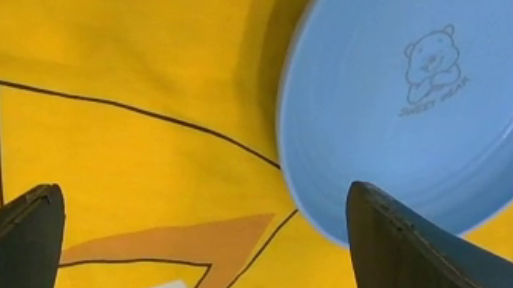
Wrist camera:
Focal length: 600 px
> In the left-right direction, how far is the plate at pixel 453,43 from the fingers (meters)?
right 0.128 m
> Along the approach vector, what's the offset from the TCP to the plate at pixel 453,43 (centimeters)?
approximately 14.8 cm
